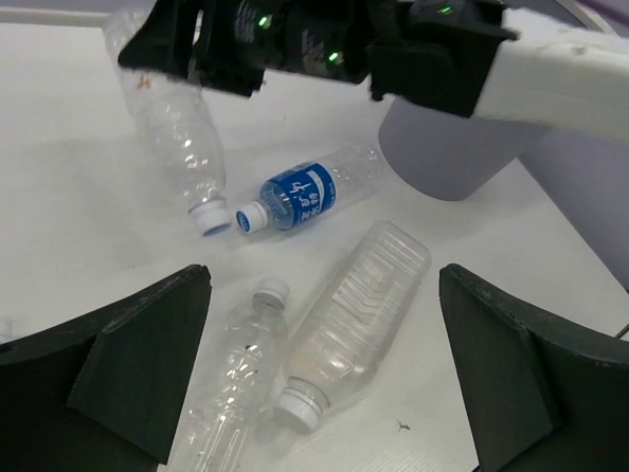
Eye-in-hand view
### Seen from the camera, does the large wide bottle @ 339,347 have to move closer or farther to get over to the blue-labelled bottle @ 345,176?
farther

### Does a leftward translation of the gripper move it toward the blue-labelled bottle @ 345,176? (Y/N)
N

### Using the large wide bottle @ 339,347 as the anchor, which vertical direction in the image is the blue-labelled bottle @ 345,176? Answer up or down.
up

